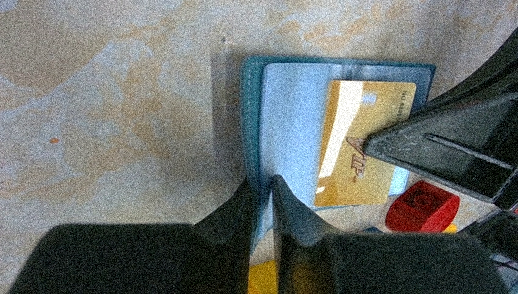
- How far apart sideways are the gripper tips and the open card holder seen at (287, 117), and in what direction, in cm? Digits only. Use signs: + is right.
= 1.3
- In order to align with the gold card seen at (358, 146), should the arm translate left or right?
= right
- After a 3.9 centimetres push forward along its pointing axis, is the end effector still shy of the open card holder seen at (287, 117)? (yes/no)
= No.
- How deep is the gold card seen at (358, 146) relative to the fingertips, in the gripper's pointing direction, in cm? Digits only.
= 2.8
